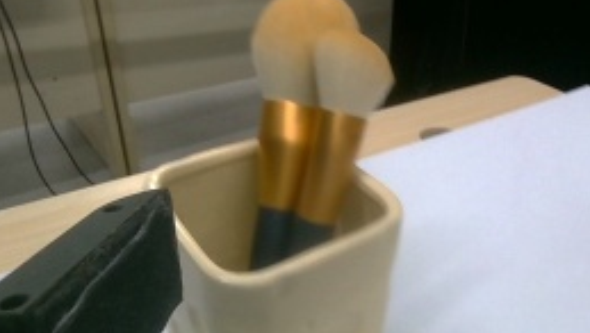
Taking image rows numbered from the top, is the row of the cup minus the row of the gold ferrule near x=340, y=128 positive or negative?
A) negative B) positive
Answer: B
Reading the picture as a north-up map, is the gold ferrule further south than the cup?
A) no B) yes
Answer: A
